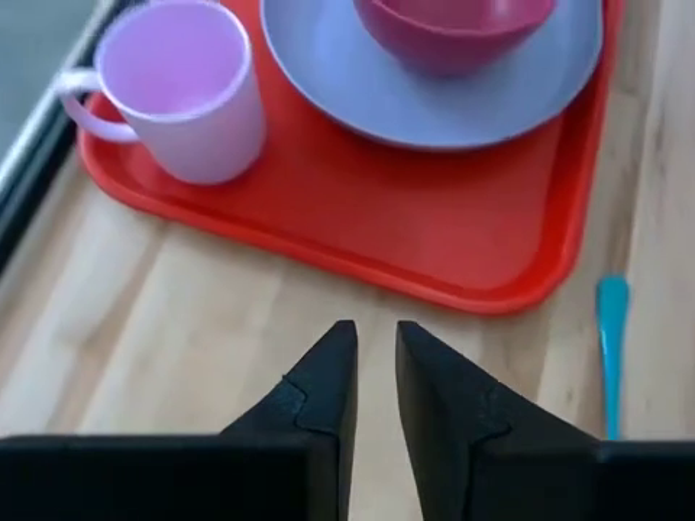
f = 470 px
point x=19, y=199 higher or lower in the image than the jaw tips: Higher.
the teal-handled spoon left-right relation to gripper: Right.
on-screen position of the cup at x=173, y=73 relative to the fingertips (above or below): Above.
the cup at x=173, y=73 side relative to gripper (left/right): Left.
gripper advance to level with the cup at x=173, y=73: 231 millimeters.
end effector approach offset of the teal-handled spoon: 191 millimeters.
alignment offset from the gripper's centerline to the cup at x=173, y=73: 119 millimeters left, 69 millimeters up.
